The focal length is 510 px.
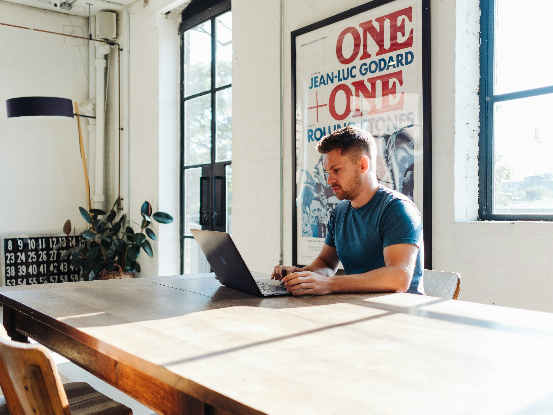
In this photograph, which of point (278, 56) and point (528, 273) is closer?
point (528, 273)

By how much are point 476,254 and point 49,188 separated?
513 centimetres

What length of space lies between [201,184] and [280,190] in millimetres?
1426

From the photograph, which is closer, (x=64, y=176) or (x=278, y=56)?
(x=278, y=56)

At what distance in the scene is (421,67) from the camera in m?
2.93

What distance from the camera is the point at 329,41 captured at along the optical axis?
350cm

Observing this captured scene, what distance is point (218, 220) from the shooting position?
4928 mm

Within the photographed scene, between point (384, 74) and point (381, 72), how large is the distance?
32 mm

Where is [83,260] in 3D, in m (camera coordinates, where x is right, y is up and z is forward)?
(-2.11, -0.58, 5.57)

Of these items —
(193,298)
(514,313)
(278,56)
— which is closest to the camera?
(514,313)

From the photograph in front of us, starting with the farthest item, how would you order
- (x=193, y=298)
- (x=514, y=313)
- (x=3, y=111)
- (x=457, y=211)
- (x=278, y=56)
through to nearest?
(x=3, y=111), (x=278, y=56), (x=457, y=211), (x=193, y=298), (x=514, y=313)

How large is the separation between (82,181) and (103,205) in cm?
39

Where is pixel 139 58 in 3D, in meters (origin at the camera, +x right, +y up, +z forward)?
(-1.55, 1.68, 5.76)

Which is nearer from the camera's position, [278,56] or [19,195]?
[278,56]

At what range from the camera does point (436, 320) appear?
1.38 metres

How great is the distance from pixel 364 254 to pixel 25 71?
209 inches

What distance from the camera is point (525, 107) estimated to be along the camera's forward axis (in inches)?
105

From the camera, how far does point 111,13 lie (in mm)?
6067

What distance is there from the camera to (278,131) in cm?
394

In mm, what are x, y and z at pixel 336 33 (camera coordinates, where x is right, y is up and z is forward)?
(405, 1179, 3445)

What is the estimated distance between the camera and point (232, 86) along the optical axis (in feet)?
14.4

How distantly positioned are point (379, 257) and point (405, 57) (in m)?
1.42

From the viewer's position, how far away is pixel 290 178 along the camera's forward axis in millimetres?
3858
